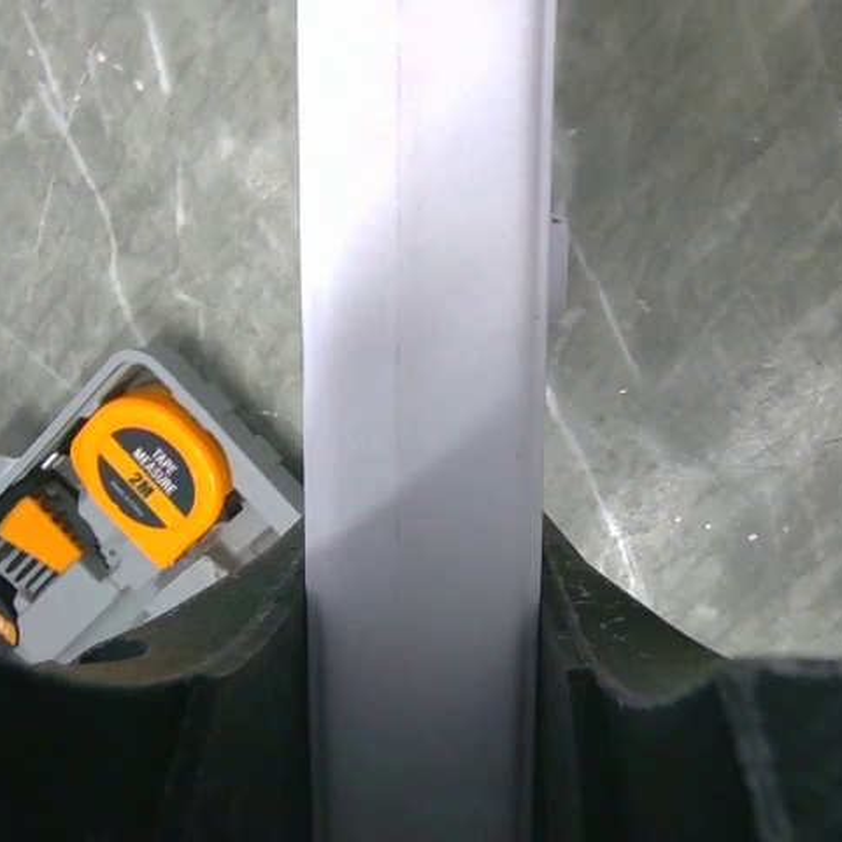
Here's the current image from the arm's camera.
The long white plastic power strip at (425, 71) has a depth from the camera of 0.080 m.
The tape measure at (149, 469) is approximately 0.059 m in width.
